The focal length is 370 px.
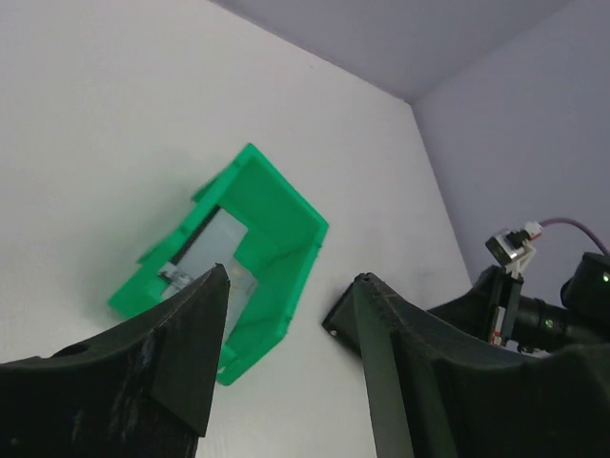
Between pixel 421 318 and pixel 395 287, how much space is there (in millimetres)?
511

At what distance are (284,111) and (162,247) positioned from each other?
13.47 inches

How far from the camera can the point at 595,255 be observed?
1.380 ft

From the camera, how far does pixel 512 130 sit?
2.546 feet

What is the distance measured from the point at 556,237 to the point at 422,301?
0.323m

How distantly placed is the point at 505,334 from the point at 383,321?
1.280 ft

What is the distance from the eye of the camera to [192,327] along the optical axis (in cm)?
10.4

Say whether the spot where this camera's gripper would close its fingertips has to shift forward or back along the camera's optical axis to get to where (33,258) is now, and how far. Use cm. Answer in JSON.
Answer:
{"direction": "forward", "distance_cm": 11.8}

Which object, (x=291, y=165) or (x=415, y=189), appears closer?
(x=291, y=165)

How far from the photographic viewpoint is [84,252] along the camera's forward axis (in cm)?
29.2

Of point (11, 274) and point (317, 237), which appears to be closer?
point (11, 274)

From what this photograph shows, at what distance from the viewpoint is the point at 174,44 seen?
43.2cm

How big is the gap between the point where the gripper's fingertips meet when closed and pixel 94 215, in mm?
234

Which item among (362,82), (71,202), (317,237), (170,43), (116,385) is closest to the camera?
(116,385)

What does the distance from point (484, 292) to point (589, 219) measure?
1.328ft

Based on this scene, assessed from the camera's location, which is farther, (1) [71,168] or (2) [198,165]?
(2) [198,165]

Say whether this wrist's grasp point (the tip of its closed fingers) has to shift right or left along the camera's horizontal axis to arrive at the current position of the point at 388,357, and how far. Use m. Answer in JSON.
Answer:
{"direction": "right", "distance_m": 0.026}

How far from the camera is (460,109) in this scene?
33.42 inches

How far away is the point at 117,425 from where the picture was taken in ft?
0.212

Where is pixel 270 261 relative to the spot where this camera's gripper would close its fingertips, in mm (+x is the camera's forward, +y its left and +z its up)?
(261, 35, -12)

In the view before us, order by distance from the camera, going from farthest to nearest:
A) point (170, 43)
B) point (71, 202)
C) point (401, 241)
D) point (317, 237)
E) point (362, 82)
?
point (362, 82)
point (401, 241)
point (170, 43)
point (317, 237)
point (71, 202)

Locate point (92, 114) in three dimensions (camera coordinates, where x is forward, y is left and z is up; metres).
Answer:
(0.334, 0.194, 0.108)

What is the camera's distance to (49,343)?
0.258 m

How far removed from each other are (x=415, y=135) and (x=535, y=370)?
2.918 ft

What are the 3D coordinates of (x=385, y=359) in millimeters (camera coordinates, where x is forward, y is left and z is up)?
(93, -19, -31)

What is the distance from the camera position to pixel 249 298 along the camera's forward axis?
0.378 m

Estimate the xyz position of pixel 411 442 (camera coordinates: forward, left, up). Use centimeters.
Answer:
(7.3, -2.0, -4.1)
